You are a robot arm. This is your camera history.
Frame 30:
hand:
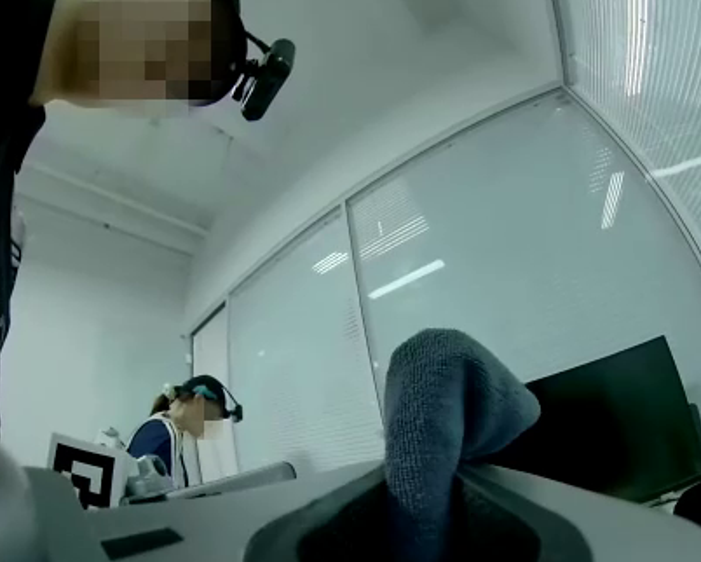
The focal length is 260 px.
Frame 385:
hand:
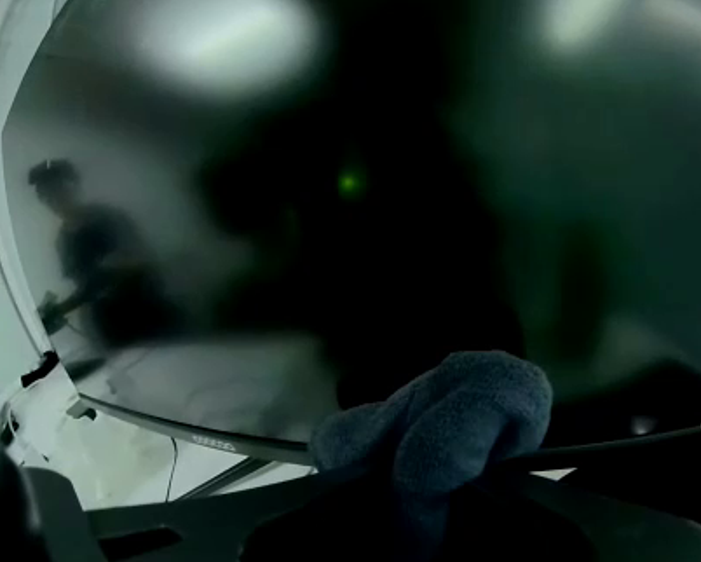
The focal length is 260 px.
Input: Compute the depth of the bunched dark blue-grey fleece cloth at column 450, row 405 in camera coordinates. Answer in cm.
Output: 7.5
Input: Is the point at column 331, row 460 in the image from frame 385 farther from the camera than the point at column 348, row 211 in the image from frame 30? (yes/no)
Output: No.
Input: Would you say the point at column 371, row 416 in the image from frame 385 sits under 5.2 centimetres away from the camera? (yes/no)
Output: No.
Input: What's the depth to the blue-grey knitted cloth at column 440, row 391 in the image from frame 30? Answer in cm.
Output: 8.4
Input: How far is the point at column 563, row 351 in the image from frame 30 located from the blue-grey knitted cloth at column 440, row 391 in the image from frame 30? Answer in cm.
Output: 82.4
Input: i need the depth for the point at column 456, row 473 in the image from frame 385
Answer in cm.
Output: 6.5
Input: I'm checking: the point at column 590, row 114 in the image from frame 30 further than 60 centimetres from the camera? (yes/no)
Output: Yes.
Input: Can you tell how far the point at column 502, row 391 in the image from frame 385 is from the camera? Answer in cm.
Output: 7.2
